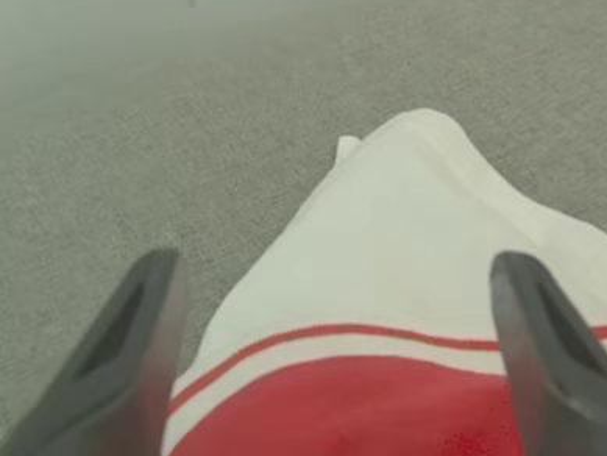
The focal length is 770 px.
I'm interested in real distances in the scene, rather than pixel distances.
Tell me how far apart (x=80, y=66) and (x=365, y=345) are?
0.338 metres

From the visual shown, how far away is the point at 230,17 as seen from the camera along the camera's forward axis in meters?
0.487

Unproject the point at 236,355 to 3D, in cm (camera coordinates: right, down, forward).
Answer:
(-1.5, 2.9, 16.9)

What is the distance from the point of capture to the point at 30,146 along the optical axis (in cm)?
26.9

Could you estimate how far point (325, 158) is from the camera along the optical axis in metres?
0.263

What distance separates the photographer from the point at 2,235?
23.6 centimetres

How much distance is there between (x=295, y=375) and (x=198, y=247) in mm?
85

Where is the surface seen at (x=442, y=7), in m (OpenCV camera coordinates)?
(0.062, -0.099, 0.337)

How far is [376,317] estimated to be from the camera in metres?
0.180

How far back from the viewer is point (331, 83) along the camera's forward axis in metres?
0.296

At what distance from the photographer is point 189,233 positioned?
0.779 ft

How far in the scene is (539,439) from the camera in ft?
0.277

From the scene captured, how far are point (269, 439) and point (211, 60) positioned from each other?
0.196 meters

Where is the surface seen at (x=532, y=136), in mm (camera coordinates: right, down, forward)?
(83, -33, 271)

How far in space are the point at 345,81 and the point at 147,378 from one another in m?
0.223

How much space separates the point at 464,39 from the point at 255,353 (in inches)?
7.79

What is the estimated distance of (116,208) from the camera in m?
0.246
